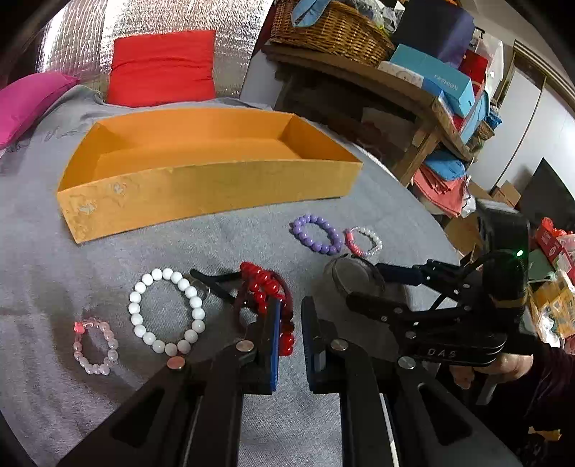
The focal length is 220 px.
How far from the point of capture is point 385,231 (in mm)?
305

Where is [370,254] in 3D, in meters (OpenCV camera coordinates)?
(0.099, 0.010, 0.250)

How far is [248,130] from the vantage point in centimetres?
36.2

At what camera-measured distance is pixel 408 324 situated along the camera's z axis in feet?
0.441

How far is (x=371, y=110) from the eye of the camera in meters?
0.748

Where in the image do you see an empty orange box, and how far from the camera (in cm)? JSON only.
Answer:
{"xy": [201, 179], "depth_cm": 18.0}

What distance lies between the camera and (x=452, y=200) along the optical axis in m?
0.914

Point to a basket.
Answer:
(331, 32)

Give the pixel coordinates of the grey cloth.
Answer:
(36, 272)

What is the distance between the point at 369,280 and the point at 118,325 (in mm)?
241

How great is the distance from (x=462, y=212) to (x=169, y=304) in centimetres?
137.6

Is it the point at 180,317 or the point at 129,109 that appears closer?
the point at 180,317

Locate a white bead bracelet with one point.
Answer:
[165, 312]

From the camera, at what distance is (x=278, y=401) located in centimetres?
12.5

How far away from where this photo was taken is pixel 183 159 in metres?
0.276

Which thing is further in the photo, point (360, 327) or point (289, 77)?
point (289, 77)

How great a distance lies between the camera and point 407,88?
37.8 cm

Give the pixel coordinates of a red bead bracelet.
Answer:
[264, 287]

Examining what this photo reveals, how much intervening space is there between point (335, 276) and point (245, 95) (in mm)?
1058

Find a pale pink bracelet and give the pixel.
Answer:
[95,345]

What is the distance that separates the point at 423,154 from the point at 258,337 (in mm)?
785

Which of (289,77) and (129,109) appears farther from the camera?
(289,77)

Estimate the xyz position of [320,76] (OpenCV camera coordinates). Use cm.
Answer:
(17.3, -88.0, 88.3)
